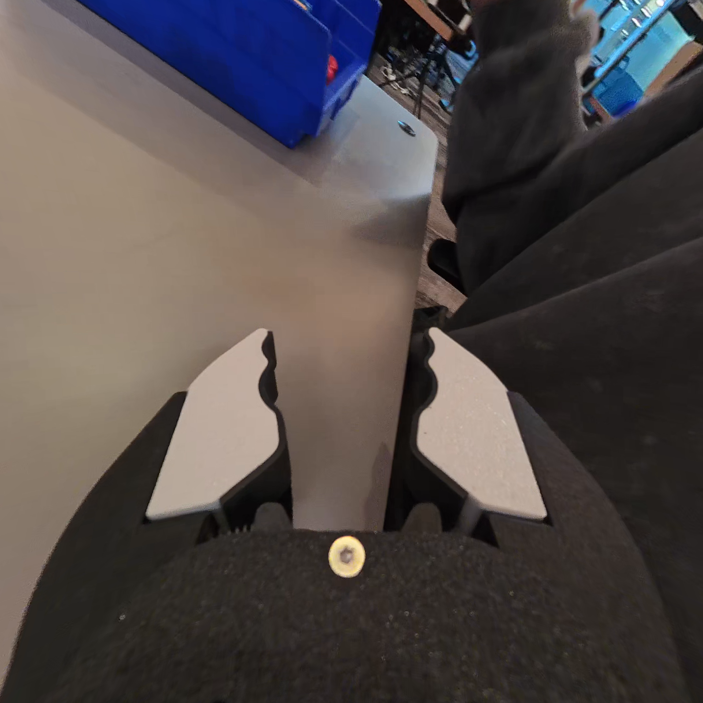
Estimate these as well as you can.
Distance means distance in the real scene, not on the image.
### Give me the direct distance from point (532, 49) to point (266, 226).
25.7 cm

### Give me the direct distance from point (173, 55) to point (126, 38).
4.1 cm

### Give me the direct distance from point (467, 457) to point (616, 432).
13.7 cm

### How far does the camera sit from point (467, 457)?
7.0 cm

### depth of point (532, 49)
23.7 cm

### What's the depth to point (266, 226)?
24.7 cm

